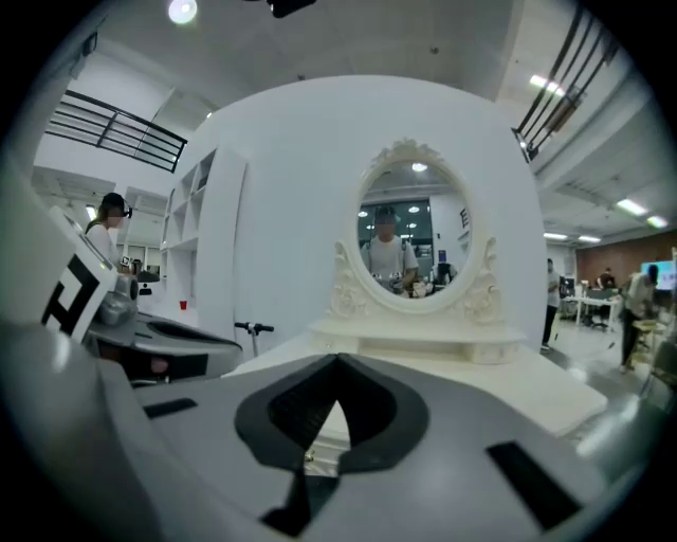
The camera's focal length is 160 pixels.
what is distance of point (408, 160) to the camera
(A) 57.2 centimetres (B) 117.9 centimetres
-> (A)
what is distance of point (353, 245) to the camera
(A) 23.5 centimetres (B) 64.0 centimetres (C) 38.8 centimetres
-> (B)
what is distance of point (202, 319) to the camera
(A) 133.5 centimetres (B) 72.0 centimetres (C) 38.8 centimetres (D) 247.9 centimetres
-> (B)
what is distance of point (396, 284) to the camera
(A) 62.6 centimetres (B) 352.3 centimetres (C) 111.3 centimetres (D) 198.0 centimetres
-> (A)
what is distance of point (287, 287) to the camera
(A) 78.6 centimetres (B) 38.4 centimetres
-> (A)
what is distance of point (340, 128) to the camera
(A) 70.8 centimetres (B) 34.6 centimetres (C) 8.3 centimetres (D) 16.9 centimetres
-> (A)
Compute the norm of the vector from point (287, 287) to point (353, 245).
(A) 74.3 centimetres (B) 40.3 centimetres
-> (B)
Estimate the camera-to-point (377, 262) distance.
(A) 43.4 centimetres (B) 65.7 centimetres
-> (B)
